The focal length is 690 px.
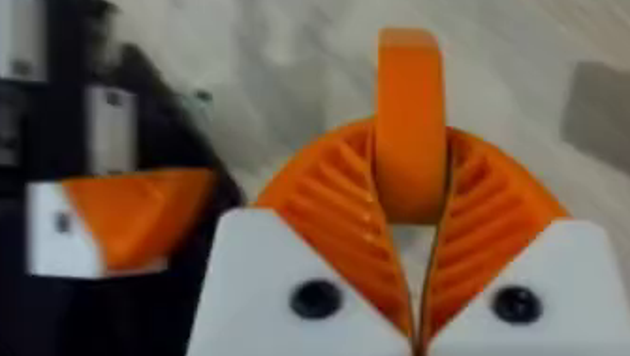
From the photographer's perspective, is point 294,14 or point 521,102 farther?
point 294,14

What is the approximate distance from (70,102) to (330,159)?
212mm

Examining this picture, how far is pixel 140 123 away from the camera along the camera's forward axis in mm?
583

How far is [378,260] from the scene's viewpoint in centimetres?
15.9

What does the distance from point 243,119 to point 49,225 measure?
0.188 metres

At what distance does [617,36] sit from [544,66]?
40mm

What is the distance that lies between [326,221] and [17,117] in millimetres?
230

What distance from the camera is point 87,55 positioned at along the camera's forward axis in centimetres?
35.6

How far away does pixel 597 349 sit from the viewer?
124mm

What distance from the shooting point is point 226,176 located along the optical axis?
1.684ft

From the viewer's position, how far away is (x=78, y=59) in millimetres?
352

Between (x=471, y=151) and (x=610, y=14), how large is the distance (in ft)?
0.578

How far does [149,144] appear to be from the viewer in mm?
577

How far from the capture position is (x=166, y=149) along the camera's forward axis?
0.560 meters

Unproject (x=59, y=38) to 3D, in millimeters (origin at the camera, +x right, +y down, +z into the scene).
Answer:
(-123, -68, 348)

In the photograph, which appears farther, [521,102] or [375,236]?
[521,102]

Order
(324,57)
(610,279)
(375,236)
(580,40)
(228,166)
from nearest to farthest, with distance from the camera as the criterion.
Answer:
1. (610,279)
2. (375,236)
3. (580,40)
4. (324,57)
5. (228,166)

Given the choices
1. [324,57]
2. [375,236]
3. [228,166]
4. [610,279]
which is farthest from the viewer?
[228,166]

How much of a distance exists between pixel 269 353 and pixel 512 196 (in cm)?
7.3

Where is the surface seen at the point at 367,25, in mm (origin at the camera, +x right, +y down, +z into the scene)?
(32, -93, 411)

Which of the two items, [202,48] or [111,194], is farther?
[202,48]

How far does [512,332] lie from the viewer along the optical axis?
12.9 centimetres

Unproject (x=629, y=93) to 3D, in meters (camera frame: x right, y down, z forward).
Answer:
(0.146, -0.039, 0.304)
